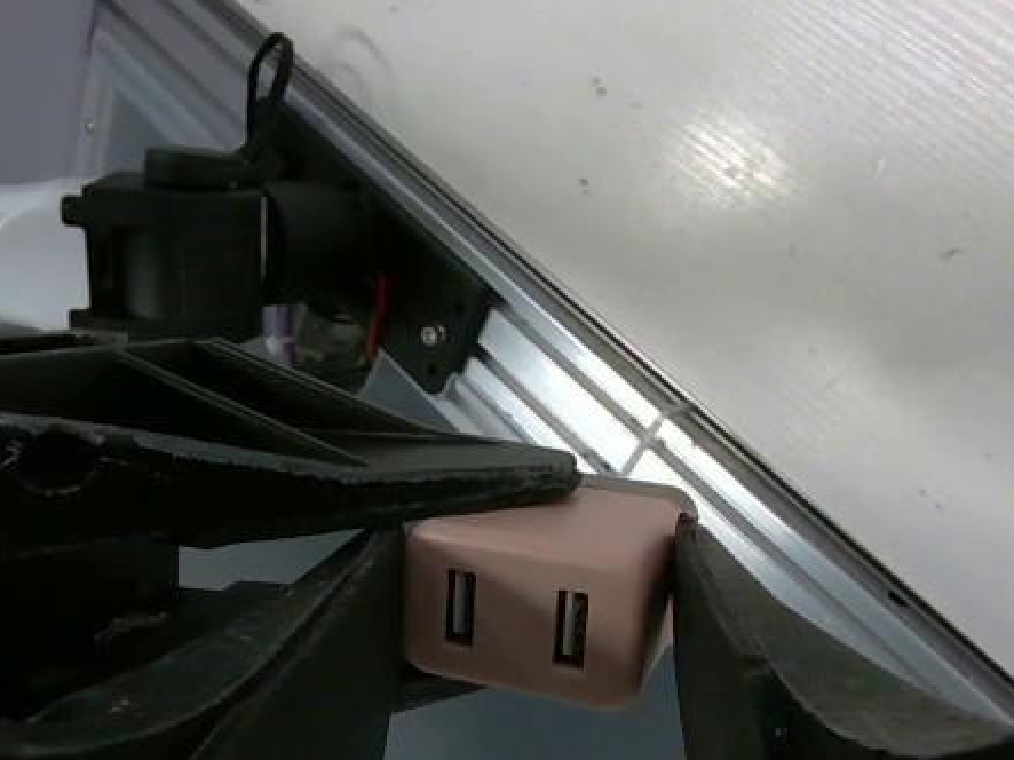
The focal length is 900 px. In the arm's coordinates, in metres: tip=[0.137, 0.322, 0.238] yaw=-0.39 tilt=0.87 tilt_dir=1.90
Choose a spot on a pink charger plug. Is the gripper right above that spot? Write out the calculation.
Pink charger plug: at (534, 600)
Where the gripper would land: (537, 541)
Error right in the picture ≈ 0.009 m
Error up in the picture ≈ -0.004 m
Picture right, in the arm's axes = (cos(yaw), sin(yaw)) = (cos(-0.39), sin(-0.39)) = (0.925, -0.380)
Picture up, in the arm's axes = (-sin(yaw), cos(yaw)) = (0.380, 0.925)
Move = error right · picture right + error up · picture up = 0.009 · (0.925, -0.380) + (-0.004) · (0.380, 0.925) = (0.007, -0.007) m
New position = tip + move = (0.137, 0.322) + (0.007, -0.007) = (0.144, 0.315) m
Distance to move = √(0.007² + (-0.007)²) = 0.010 m
Lined up (within 0.02 m)? 0.010 < 0.02, so yes
